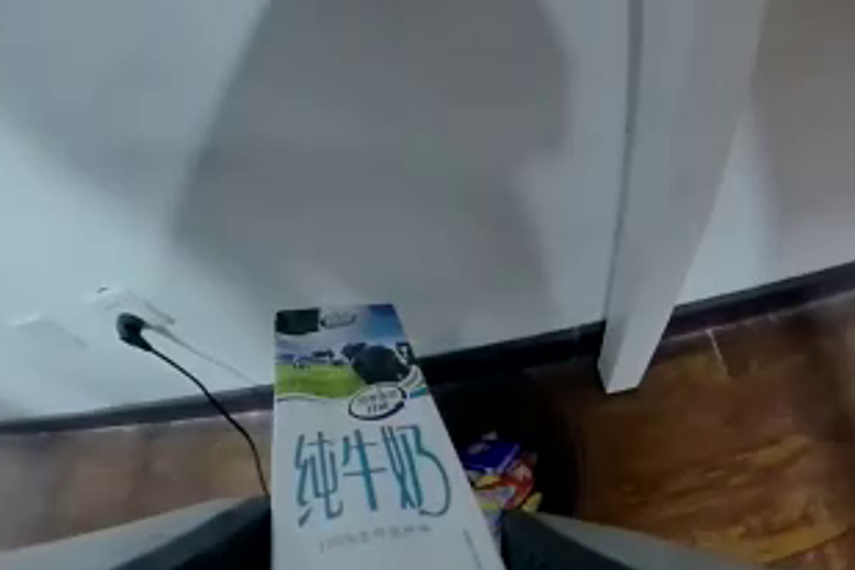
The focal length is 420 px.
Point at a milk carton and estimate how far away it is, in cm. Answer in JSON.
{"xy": [388, 568], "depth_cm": 8.1}
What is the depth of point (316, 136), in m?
0.308
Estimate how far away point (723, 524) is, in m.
0.473
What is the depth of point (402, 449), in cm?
10.5
